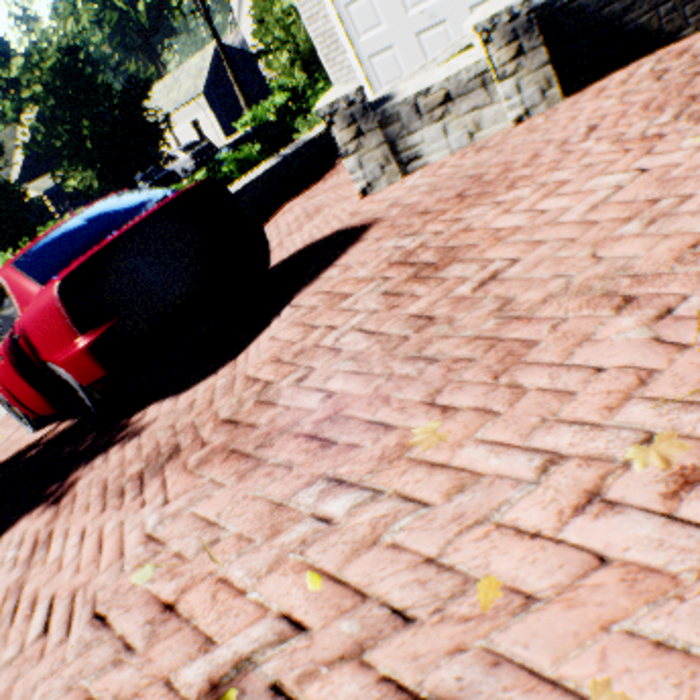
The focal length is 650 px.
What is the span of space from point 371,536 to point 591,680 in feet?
2.67

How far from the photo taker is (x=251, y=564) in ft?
7.73

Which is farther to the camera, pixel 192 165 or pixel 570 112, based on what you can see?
pixel 192 165

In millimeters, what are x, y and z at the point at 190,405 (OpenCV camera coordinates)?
(-1024, 355, 4024)

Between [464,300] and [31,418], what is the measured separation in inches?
220

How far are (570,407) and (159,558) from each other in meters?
1.68

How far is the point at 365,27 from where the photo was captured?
11.2m

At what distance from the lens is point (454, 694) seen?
1.65m

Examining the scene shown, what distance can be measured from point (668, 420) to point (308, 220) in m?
5.95

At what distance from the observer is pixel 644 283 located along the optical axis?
2816 mm

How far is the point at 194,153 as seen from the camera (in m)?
31.9

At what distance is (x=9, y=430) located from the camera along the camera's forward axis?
9.42m

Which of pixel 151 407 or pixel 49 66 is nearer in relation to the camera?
pixel 151 407

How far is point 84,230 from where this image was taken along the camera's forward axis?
4.91 metres

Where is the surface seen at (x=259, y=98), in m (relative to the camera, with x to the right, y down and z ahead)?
(-6.50, -17.64, 44.94)

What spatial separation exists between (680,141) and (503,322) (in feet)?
5.45

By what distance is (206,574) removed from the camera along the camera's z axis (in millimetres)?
2412

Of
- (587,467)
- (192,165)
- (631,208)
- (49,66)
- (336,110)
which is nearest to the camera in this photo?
(587,467)

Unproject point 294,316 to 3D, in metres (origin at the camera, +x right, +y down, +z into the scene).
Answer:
(-0.39, -0.22, 4.30)

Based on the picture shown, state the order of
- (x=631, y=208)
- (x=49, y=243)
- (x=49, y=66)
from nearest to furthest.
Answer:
(x=631, y=208) < (x=49, y=243) < (x=49, y=66)

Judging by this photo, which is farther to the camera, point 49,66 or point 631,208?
point 49,66

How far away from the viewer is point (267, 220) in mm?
11124

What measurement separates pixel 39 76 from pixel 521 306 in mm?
15185
